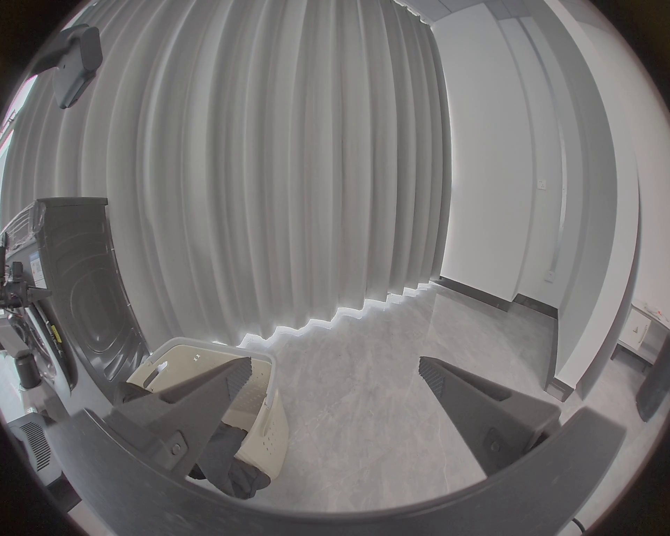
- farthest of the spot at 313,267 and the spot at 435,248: spot at 435,248
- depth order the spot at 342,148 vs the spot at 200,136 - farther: spot at 342,148
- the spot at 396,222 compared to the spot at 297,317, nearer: spot at 297,317
